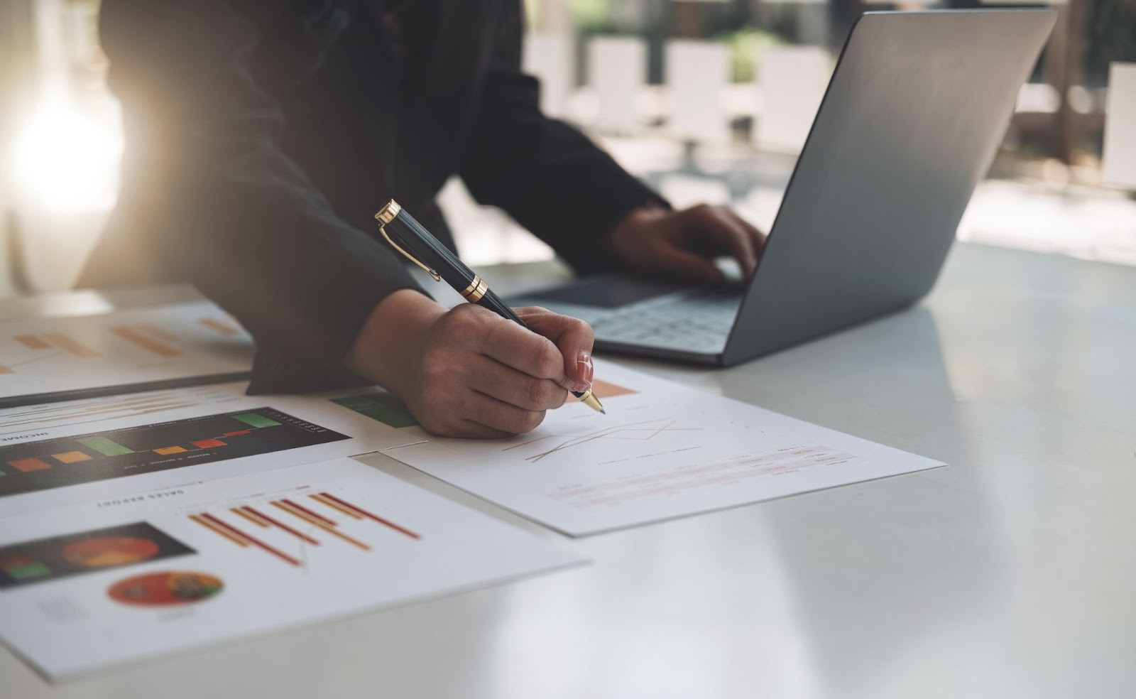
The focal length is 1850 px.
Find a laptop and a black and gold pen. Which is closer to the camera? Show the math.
Laptop: pixel (845, 196), depth ~ 98.0 cm
Black and gold pen: pixel (448, 270), depth ~ 84.5 cm
Comparison: 84.5 < 98.0
Closer to the camera: black and gold pen
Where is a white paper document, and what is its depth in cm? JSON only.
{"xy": [653, 457], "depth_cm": 80.8}
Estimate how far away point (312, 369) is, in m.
0.910
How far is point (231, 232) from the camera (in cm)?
97.0
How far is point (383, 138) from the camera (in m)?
1.228
